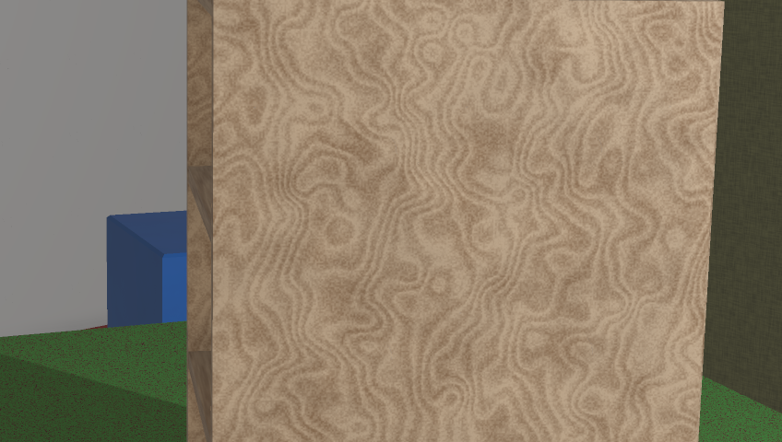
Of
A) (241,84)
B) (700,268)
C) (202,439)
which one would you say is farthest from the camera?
(202,439)

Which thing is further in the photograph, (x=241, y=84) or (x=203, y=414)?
(x=203, y=414)

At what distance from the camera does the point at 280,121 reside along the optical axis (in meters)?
1.07

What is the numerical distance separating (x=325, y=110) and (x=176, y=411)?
67.1 cm

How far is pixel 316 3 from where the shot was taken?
1060mm

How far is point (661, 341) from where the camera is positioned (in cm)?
114.4

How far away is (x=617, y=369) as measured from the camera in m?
1.14

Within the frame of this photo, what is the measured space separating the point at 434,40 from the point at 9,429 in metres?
0.72

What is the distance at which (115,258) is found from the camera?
7.810 feet

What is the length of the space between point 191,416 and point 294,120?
0.35 metres

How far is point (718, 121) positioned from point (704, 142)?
9.737 ft

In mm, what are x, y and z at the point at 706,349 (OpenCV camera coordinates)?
(735, 299, 4137)

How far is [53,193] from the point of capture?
14.841 feet

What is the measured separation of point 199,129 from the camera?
129.2 cm

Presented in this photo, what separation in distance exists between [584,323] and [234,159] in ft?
0.81

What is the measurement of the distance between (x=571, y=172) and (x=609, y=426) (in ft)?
0.56

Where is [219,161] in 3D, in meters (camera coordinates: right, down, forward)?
(-0.103, -0.036, 1.069)

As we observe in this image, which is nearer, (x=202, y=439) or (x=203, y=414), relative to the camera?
(x=203, y=414)

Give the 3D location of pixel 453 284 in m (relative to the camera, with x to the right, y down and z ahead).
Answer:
(0.039, 0.040, 1.111)

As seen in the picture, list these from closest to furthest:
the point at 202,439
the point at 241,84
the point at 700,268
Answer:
the point at 241,84, the point at 700,268, the point at 202,439

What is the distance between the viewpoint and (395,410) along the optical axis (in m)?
1.12

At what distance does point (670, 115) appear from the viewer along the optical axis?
3.655ft
